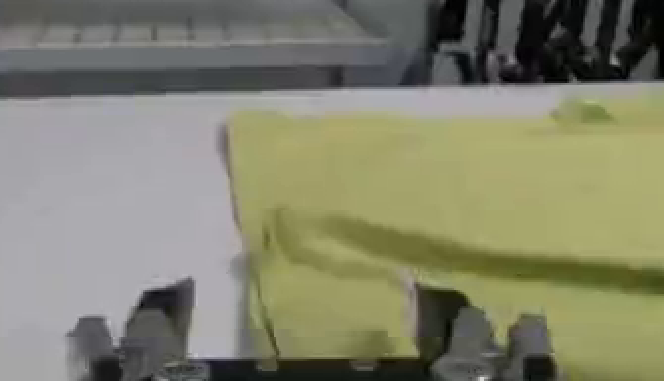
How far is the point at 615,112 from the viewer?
560 mm

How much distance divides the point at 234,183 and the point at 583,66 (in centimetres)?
105.2

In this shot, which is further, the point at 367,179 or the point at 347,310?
the point at 367,179

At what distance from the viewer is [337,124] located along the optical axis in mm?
482

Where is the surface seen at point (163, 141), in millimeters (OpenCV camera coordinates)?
(-117, -34, 441)

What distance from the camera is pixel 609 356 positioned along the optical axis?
273 millimetres

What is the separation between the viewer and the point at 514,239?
1.169ft

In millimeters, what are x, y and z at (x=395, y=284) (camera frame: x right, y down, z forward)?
(28, 43, 311)

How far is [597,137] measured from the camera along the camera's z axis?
49.4 centimetres

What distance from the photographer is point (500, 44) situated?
115.2 centimetres

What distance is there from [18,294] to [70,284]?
22 millimetres

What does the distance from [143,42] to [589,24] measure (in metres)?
0.837

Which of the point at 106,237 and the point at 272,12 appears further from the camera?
the point at 272,12

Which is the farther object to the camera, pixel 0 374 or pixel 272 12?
pixel 272 12

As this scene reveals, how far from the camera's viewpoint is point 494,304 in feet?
0.993

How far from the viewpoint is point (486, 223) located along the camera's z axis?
0.370 meters

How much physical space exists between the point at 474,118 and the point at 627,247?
19.6cm
